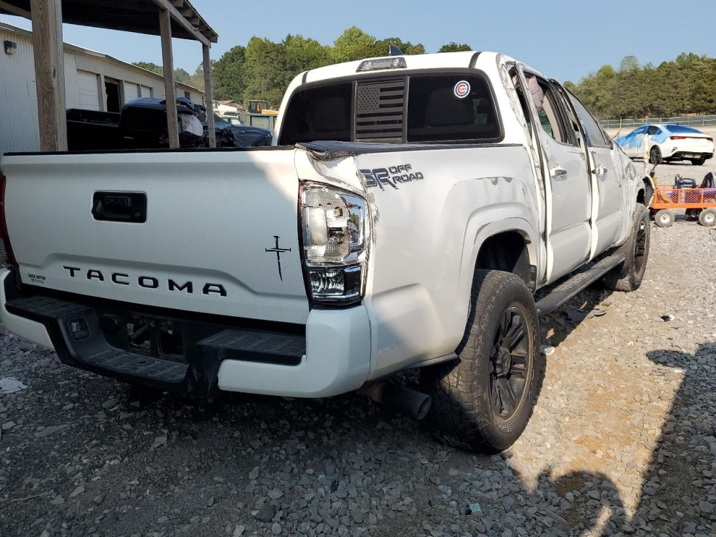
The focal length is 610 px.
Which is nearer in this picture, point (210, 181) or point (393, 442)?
point (210, 181)

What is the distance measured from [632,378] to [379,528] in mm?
2324

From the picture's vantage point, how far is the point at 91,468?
2.97 meters

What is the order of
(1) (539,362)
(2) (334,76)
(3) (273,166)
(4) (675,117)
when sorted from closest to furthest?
(3) (273,166) → (1) (539,362) → (2) (334,76) → (4) (675,117)

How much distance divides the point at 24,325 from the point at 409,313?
6.30 feet

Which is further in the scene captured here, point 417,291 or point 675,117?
point 675,117

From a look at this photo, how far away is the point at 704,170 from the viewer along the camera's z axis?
20138mm

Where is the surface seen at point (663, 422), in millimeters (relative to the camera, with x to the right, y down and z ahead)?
(1718, 864, 3427)

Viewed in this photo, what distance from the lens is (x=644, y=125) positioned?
78.3 ft

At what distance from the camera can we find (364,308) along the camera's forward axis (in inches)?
87.9

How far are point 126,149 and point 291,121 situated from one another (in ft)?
6.55

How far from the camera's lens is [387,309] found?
2320mm

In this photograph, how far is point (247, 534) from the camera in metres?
2.51

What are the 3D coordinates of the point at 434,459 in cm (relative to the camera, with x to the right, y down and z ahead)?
(38, 95, 306)

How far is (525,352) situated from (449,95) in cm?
169

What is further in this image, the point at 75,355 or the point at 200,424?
the point at 200,424

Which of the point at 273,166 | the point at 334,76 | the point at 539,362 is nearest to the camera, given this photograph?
the point at 273,166

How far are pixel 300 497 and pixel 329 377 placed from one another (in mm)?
864

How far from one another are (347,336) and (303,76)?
112 inches

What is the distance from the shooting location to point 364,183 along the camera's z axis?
7.30 feet

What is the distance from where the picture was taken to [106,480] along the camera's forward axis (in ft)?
9.41

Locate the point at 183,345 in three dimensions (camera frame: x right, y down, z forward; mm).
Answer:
(-749, 331, 2650)

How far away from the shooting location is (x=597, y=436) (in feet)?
10.8
